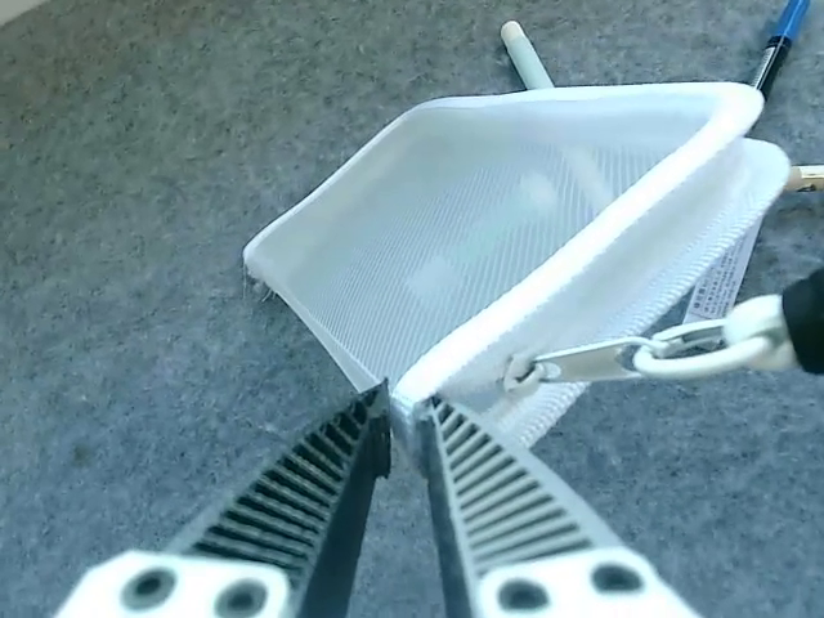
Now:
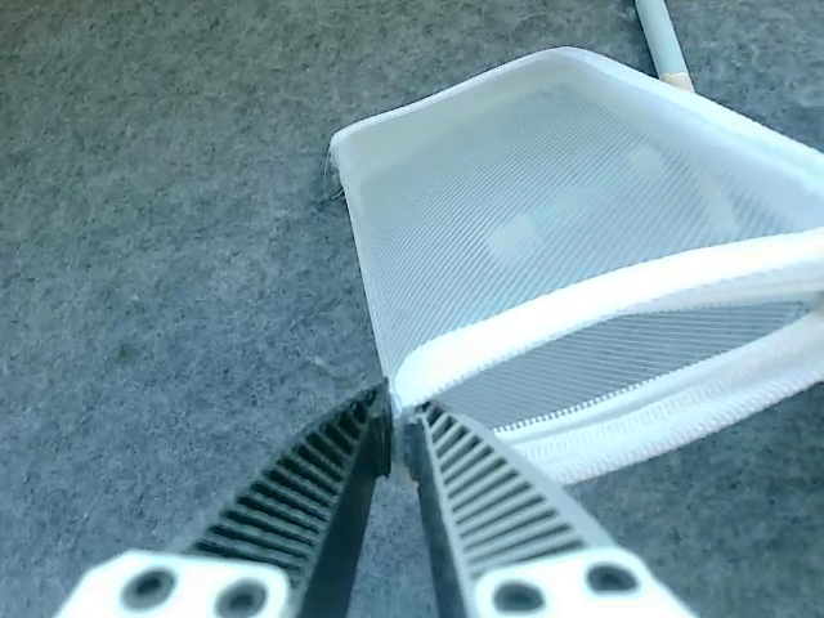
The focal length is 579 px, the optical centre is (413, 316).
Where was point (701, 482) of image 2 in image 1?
[643, 475]
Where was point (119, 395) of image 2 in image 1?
[78, 499]
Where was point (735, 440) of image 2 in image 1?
[667, 430]
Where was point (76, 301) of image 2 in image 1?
[25, 413]
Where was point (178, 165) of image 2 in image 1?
[109, 263]
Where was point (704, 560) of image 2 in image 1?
[661, 550]
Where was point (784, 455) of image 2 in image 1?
[713, 435]
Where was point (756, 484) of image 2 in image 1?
[694, 468]
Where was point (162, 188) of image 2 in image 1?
[98, 287]
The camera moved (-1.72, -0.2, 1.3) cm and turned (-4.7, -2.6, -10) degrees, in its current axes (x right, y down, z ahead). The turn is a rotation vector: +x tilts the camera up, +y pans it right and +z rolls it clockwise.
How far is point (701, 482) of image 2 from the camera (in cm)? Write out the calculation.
Match in image 1: (643, 475)
Lens distortion: small
Without the rotation = (643, 475) rotated by (4.7, 2.6, 10) degrees = (641, 467)
Parallax in x = 641 - 701 = -60 px
Pixels from centre = 641 - 413 = 228 px
Depth = (focal length × move right - pixels from centre × move ahead) / parallax = (579 × (-1.72) - 228 × 1.3) / (-60) = (-995.88 - 296.4) / (-60) = -1292.28 / (-60) = 21.5 cm
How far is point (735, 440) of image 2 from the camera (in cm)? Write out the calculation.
Match in image 1: (667, 430)
Lens distortion: small
Without the rotation = (667, 430) rotated by (4.7, 2.6, 10) degrees = (675, 428)
Parallax in x = 675 - 735 = -60 px
Pixels from centre = 675 - 413 = 262 px
Depth = (focal length × move right - pixels from centre × move ahead) / parallax = (579 × (-1.72) - 262 × 1.3) / (-60) = (-995.88 - 340.6) / (-60) = -1336.48 / (-60) = 22.3 cm
